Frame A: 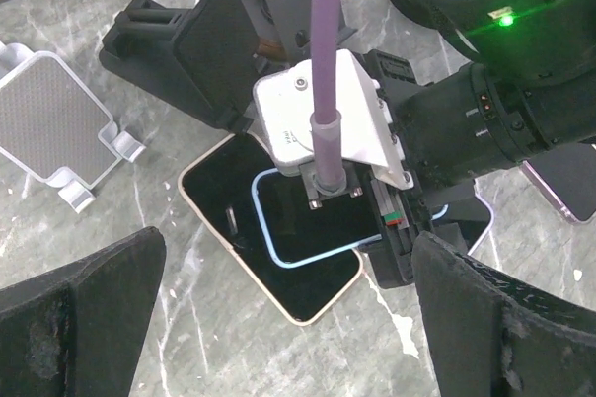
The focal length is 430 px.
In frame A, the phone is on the right.
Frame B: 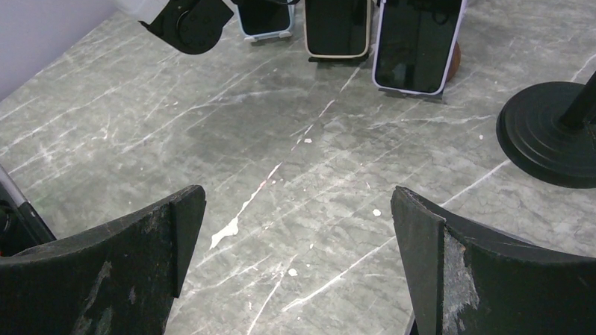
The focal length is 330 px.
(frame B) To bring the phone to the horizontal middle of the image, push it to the left.
